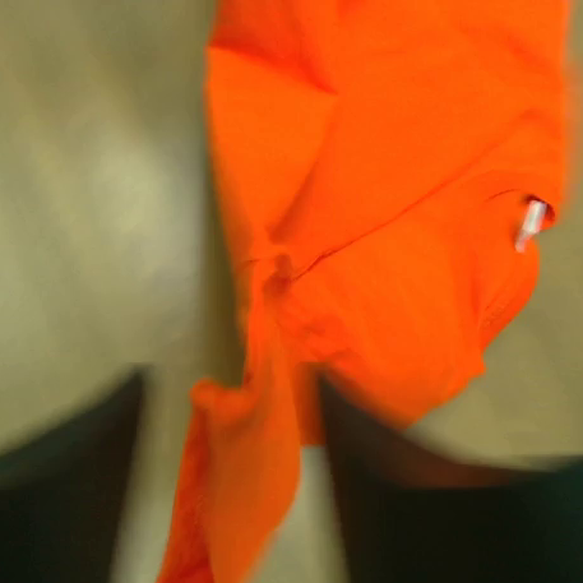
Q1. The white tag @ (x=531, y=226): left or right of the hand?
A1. right

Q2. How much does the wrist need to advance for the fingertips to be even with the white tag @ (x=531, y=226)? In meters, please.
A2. 0.214

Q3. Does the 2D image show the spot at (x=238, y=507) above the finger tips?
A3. no

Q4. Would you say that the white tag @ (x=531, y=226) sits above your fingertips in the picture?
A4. yes

